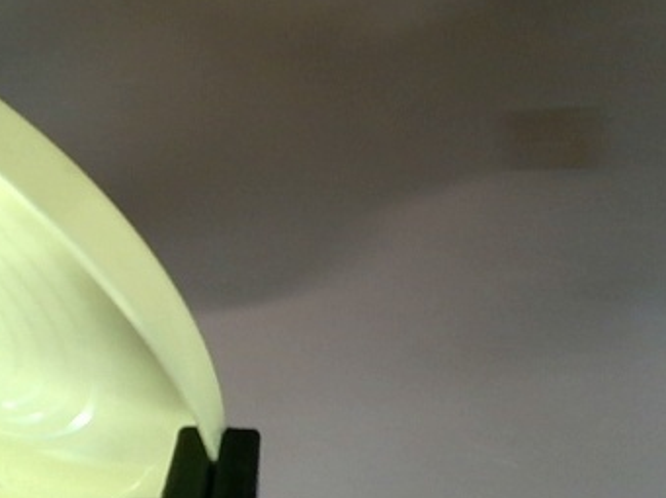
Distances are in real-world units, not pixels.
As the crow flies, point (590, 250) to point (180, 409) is 6.6 inches.
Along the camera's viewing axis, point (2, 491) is 7.9 inches out.
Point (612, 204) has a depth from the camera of 10.3 inches.
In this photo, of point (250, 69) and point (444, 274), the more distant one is point (444, 274).
